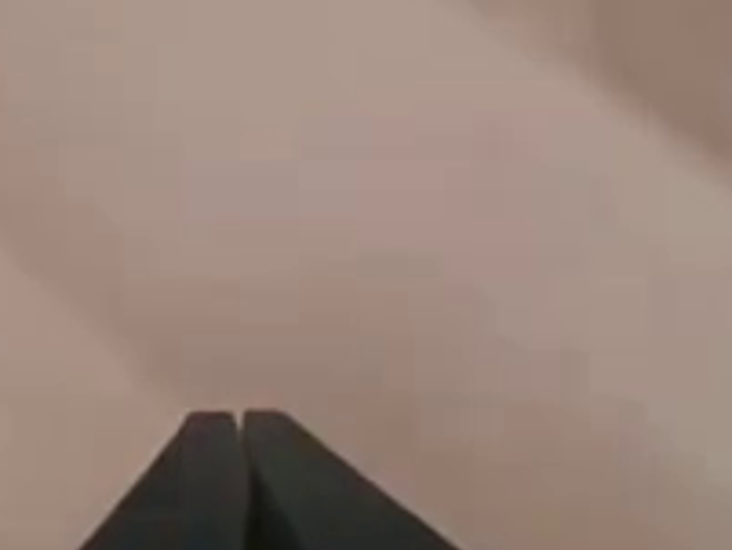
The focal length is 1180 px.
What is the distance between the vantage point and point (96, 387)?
22.8 centimetres

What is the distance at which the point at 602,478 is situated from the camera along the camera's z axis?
22.7cm

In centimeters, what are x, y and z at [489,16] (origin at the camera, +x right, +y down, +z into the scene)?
(2.2, -4.9, 23.3)

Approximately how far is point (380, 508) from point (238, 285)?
148 millimetres

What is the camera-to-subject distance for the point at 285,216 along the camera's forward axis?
231mm

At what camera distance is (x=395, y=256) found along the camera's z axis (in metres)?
0.230

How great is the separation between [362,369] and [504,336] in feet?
0.087

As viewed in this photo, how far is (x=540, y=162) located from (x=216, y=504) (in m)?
0.158

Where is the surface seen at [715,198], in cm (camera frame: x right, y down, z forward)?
(6.1, -1.4, 23.1)

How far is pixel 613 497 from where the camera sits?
22.7cm

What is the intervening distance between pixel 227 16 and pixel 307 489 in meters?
0.161

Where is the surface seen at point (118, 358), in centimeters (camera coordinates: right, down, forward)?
(-4.9, 1.6, 22.9)

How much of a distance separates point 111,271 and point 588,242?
0.294ft

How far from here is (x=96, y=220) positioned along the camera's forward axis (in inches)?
9.07

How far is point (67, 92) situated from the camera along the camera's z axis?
23.2 cm

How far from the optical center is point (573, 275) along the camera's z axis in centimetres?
23.0

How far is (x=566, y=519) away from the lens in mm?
227

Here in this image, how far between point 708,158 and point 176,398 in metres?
0.107
